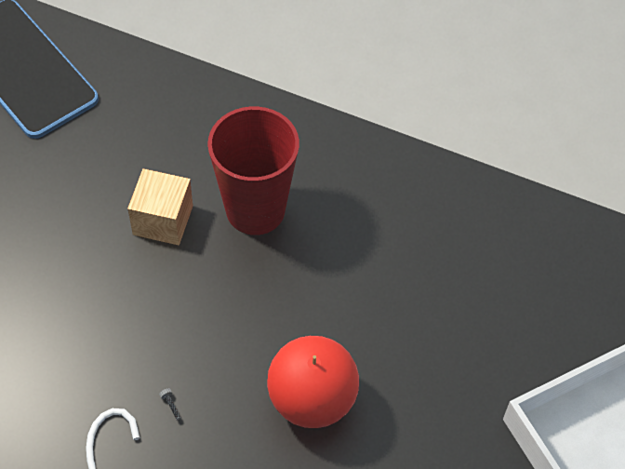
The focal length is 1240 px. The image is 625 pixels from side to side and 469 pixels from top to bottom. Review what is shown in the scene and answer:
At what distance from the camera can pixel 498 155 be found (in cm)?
224.5

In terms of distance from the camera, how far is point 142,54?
1.137 meters

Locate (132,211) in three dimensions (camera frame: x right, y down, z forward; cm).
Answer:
(-14.5, -1.8, 100.3)

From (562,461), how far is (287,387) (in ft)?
0.710

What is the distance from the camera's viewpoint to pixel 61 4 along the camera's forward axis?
2411mm

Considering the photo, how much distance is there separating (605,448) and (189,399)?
320 mm

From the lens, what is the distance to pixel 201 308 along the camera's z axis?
3.282 feet

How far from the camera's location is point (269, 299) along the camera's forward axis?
1.006 m

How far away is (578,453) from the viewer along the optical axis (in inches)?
36.97

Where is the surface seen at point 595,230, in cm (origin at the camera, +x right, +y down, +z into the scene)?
(23.9, -0.4, 104.8)

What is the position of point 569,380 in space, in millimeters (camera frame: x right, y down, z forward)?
(195, 110, 942)

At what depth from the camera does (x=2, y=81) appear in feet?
3.630

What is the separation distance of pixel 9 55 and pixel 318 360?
17.02 inches

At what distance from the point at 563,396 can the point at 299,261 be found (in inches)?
9.39

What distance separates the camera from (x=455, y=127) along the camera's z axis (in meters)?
2.277

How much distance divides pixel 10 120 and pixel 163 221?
0.193 meters

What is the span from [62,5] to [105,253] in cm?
149.2

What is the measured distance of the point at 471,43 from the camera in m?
2.383
